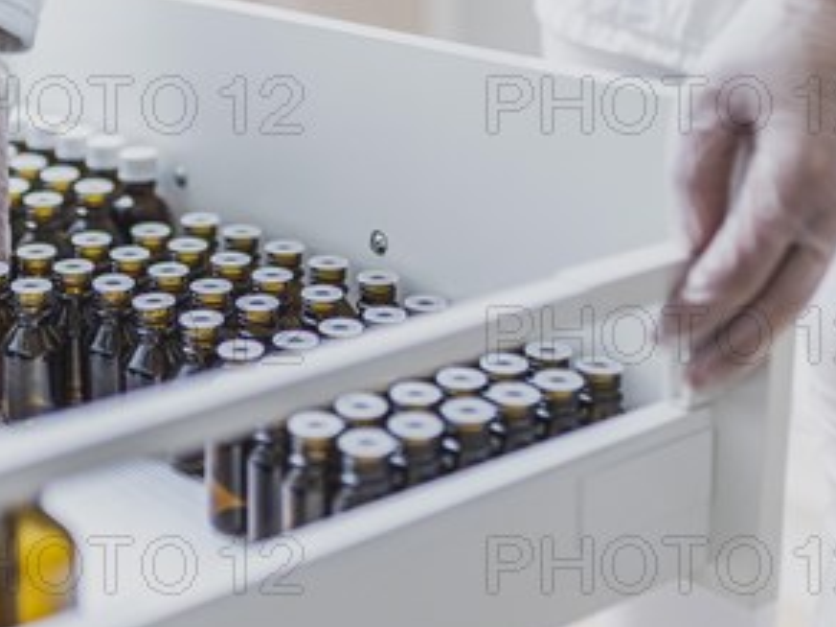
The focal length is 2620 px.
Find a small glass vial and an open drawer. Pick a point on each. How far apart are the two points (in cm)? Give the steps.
Small glass vial: at (231, 452), depth ≈ 113.7 cm
Open drawer: at (145, 536), depth ≈ 112.1 cm
Gap in the image plane ≈ 5.0 cm
Depth gap = 113.7 - 112.1 = 1.6 cm
Distance = √(gap in the image plane² + depth gap²) = √(5.0² + 1.6²) = 5.2 cm
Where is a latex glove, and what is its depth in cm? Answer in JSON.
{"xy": [802, 136], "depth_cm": 109.9}
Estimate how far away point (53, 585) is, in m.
1.089
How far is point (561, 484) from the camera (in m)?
1.038
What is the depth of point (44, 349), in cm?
123.7
